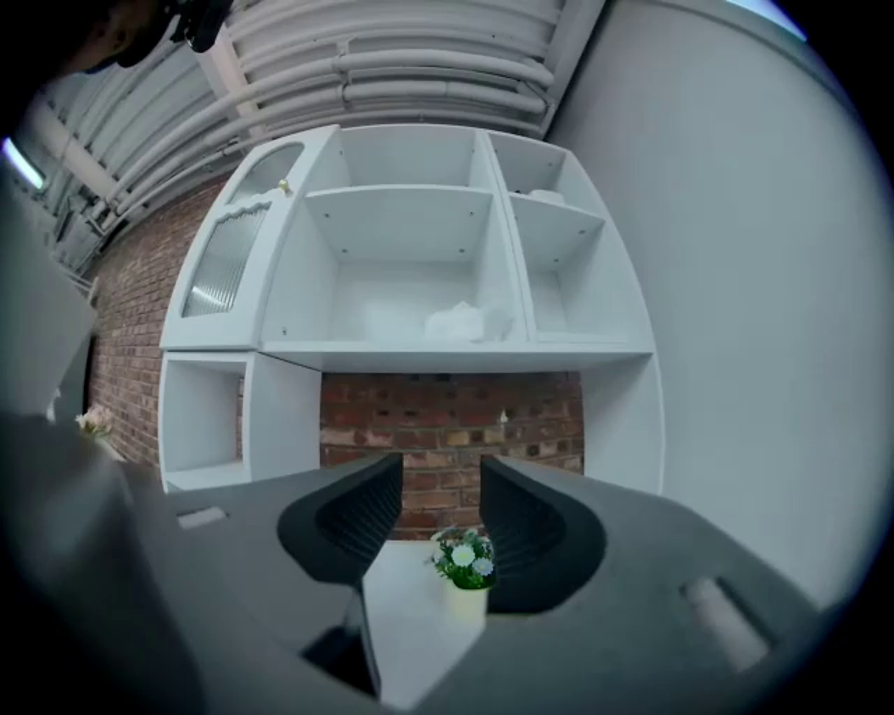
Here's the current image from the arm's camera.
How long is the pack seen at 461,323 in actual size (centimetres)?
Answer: 12.5 cm
